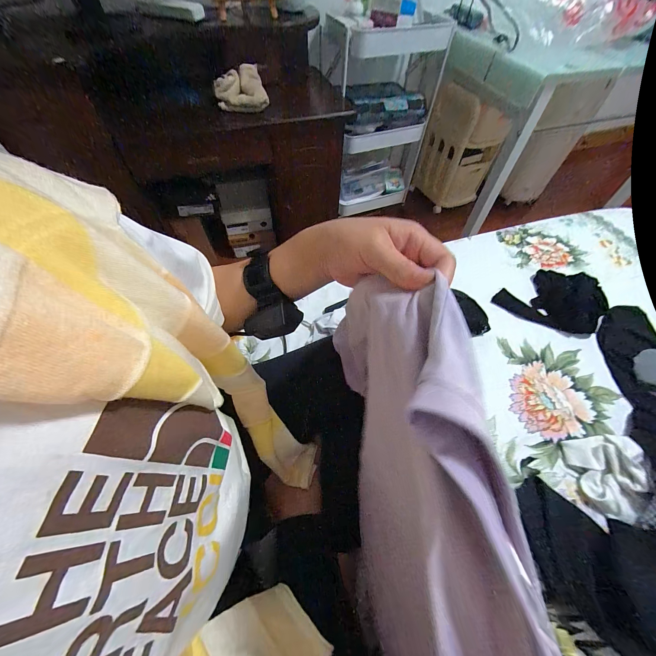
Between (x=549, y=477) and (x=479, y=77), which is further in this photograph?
(x=479, y=77)

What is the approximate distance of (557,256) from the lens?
2.499 ft

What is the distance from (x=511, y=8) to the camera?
89.3 cm

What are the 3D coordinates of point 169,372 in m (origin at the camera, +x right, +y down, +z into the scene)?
(-0.105, 0.029, 0.184)

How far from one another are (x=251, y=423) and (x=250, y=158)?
3.774 feet

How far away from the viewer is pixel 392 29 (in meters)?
0.829

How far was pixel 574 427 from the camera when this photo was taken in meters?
0.533

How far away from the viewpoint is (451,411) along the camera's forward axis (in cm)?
14.3

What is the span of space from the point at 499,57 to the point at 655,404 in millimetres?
1165

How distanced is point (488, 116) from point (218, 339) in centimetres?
153.8

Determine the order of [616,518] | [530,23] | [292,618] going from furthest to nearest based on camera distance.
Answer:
[530,23]
[616,518]
[292,618]

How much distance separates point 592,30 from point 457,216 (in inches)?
35.12

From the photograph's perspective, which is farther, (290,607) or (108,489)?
(290,607)

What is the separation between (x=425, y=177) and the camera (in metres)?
1.625

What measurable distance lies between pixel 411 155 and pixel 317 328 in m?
1.360

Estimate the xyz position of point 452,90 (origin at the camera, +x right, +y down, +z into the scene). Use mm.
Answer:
(520, -994, 1162)

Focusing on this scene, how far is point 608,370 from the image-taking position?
0.595 m

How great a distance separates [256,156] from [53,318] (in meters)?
1.281

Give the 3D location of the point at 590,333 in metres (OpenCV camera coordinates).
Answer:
(0.601, 0.013, 0.636)

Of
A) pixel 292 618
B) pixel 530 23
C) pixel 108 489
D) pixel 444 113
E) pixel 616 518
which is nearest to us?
pixel 108 489

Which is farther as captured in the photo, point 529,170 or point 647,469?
point 529,170

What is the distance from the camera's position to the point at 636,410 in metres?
0.549

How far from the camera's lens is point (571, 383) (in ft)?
1.899
